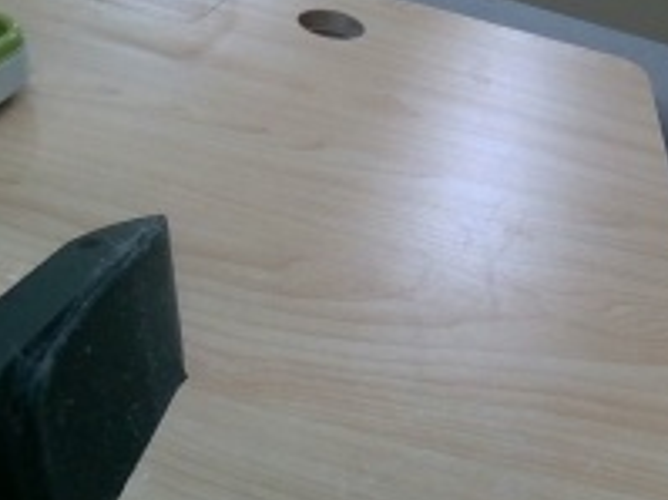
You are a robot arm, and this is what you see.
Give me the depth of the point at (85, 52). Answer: 459 mm
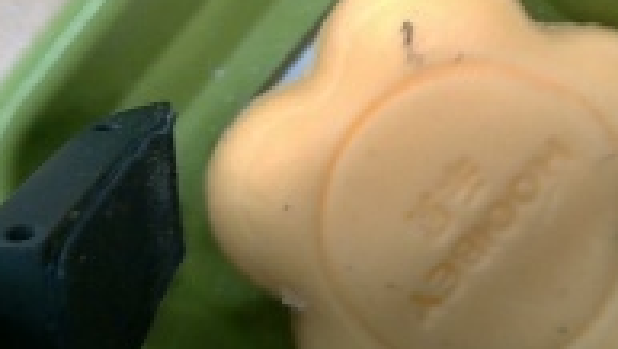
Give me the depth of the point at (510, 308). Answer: 75 mm
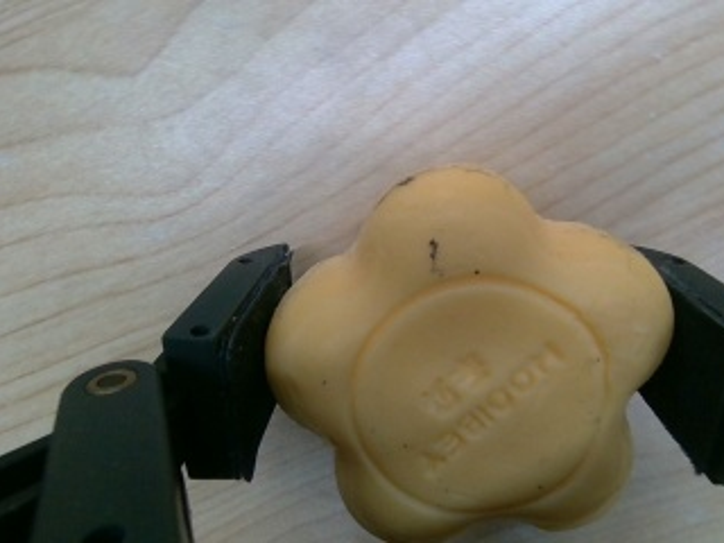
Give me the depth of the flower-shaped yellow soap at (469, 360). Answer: 62 mm
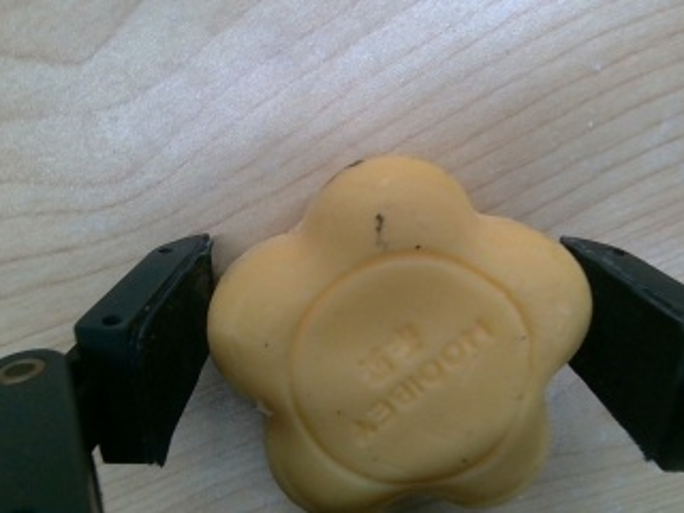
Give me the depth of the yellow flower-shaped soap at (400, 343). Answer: 66 mm
